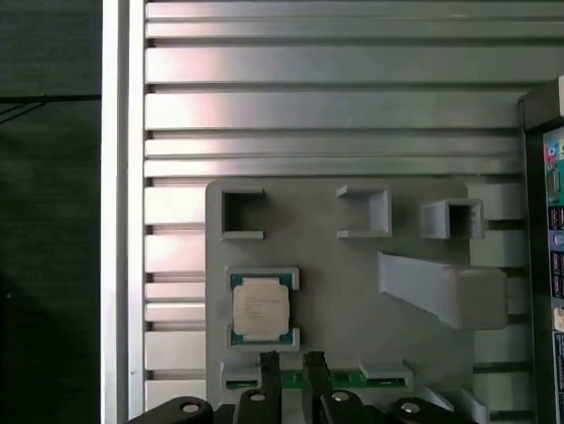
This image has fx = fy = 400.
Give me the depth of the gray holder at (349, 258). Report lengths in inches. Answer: 13.0 inches from the camera.
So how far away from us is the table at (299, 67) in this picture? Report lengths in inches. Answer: It's roughly 13.4 inches from the lens.
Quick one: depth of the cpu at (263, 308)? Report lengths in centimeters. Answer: Looks like 30.9 centimeters.
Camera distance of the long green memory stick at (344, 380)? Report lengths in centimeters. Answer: It's 30.9 centimeters away.
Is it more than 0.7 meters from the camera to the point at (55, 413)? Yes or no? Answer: Yes
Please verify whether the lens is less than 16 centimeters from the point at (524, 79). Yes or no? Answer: No
